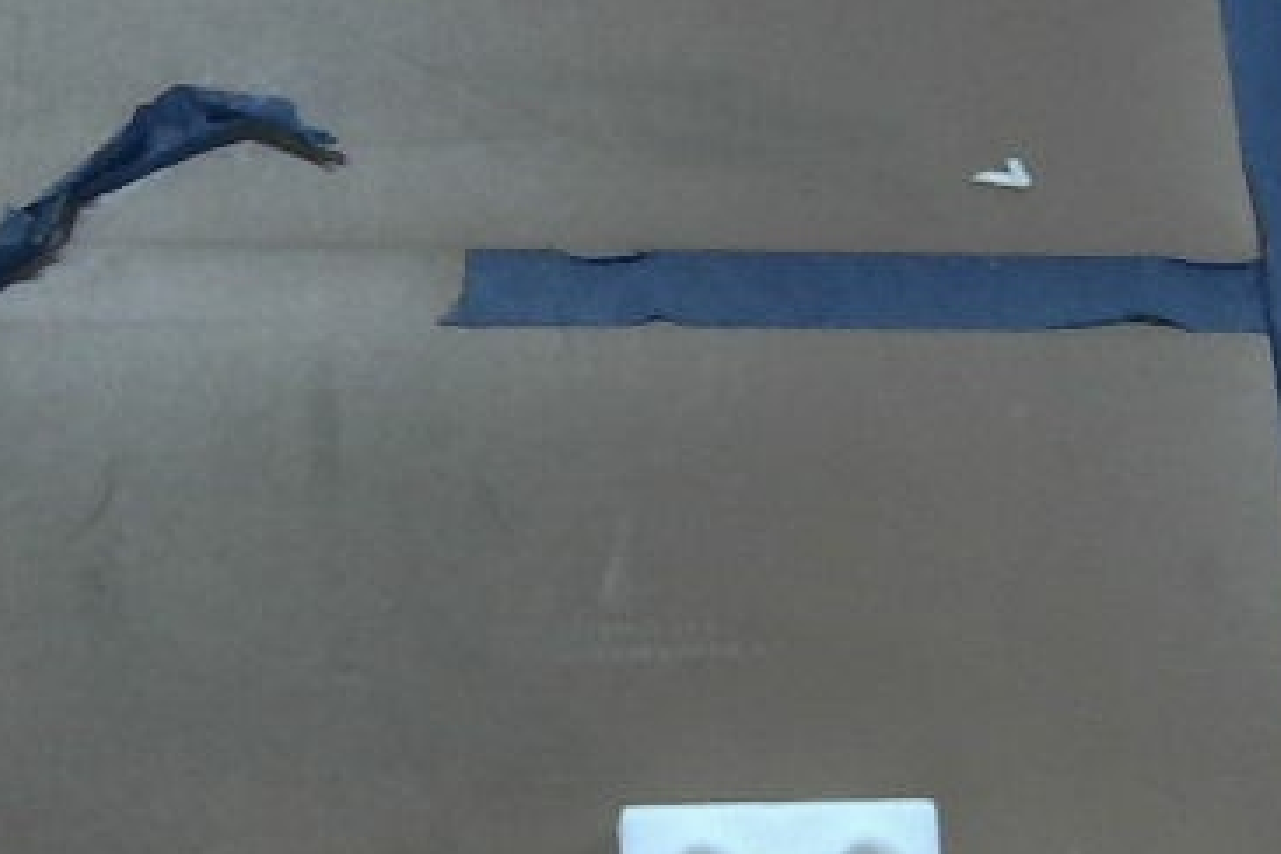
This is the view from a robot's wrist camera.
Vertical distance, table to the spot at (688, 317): 0.0 centimetres
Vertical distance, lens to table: 18.4 centimetres
